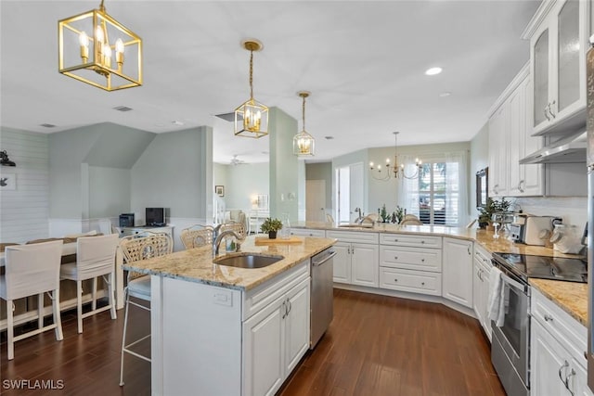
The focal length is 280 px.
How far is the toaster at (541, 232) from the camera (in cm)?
252.9
